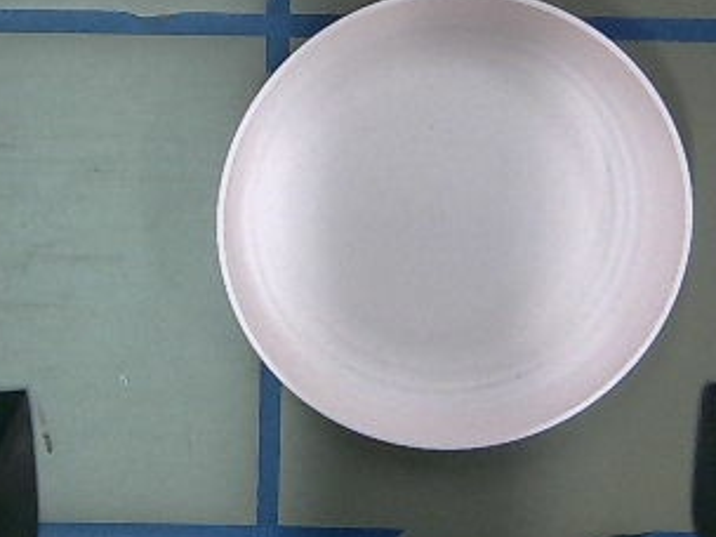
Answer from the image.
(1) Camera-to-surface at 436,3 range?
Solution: The surface at 436,3 lies at roughly 0.438 m from the camera.
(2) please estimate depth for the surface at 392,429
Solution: Seen from the camera, the surface at 392,429 lies at a depth of 0.491 m.
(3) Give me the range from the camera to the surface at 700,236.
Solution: The range from the camera to the surface at 700,236 is 0.499 m.
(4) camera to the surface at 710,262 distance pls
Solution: The camera sees the surface at 710,262 at a depth of 0.503 m.
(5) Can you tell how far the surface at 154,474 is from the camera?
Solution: The surface at 154,474 sits 0.518 m from the camera.
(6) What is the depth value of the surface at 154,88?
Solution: The z-distance from the camera to the surface at 154,88 is 0.465 m.
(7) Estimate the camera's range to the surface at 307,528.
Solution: The distance between the lens and the surface at 307,528 is 0.531 m.
